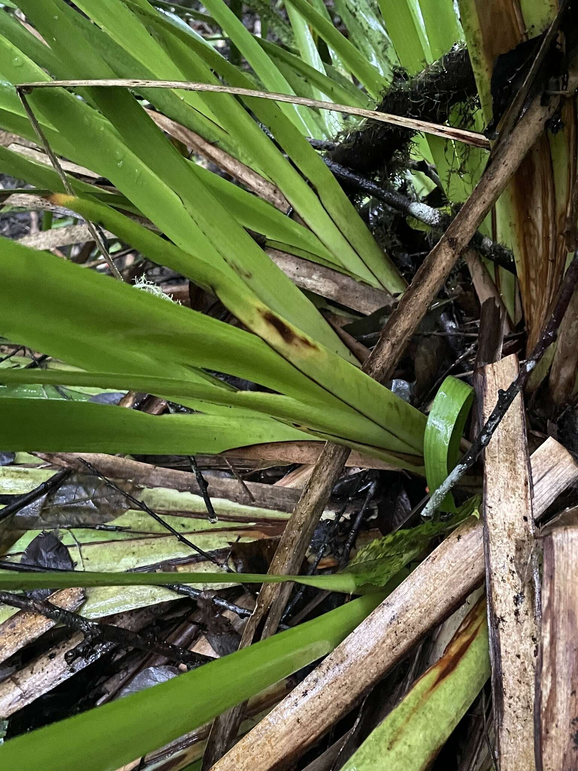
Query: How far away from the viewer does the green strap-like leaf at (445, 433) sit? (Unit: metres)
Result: 0.52 m or so.
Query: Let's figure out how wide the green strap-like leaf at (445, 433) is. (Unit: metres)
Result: 0.03 m or so.
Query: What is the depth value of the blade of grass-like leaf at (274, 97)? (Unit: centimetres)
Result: About 46 cm.
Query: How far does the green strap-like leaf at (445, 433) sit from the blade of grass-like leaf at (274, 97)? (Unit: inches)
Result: ~13 in
